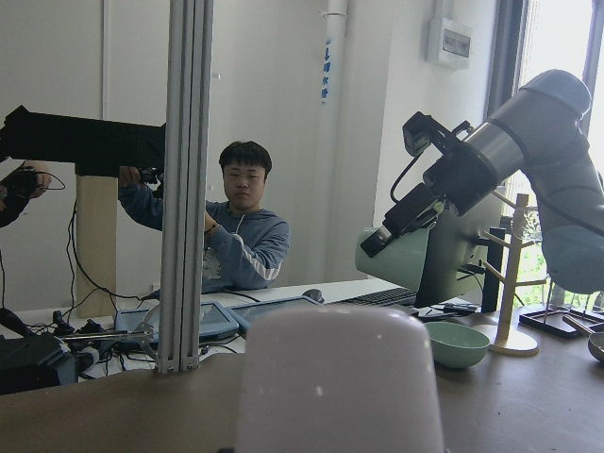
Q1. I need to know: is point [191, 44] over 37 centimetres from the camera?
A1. Yep.

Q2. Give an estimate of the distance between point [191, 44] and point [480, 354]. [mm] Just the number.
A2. 733

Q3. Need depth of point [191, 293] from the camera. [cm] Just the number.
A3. 73.2

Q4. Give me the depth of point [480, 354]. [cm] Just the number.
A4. 81.9

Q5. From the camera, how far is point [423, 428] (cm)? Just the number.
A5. 12.0

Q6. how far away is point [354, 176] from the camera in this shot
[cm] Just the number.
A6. 265.1

